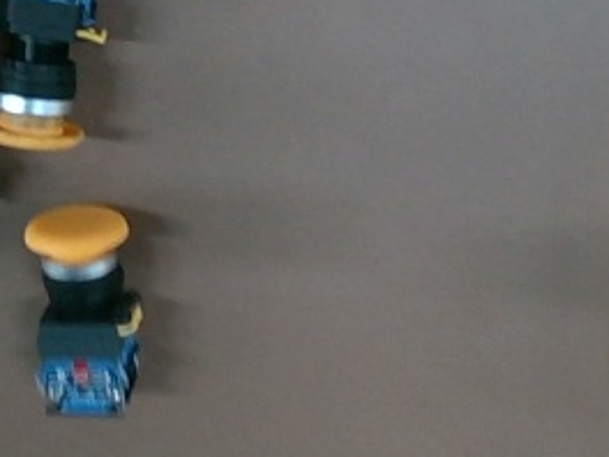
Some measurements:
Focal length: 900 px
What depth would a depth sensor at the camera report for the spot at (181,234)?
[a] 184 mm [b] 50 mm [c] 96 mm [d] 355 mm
d

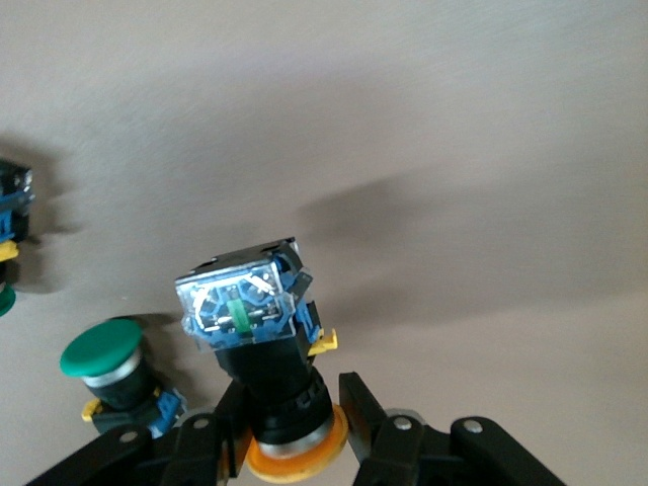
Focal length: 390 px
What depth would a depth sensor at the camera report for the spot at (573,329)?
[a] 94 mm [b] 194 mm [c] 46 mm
b

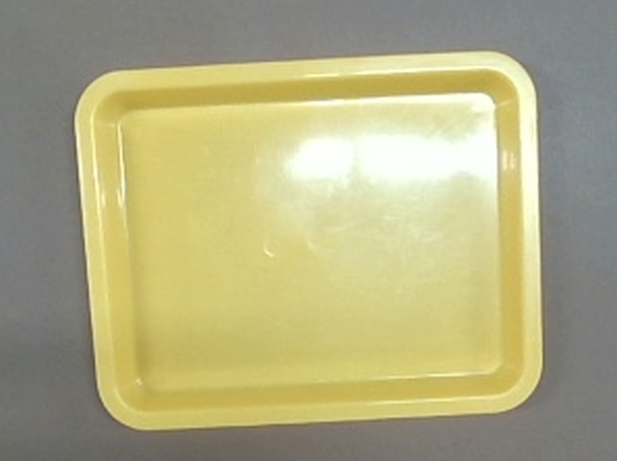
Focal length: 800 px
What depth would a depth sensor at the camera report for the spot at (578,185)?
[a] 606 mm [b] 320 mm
a

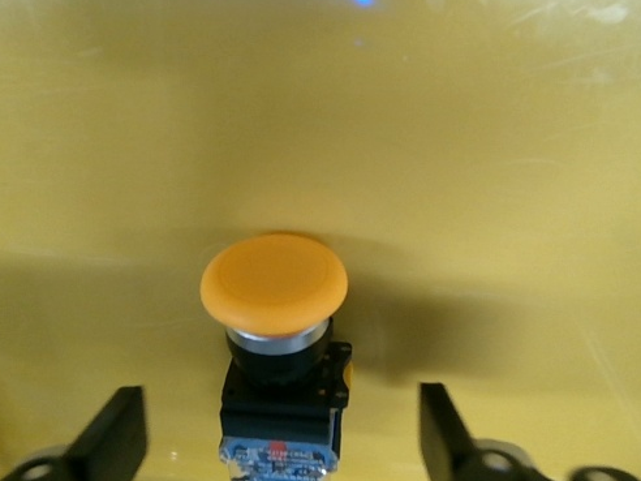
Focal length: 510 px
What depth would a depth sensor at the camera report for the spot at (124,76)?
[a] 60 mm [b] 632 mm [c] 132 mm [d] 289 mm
c

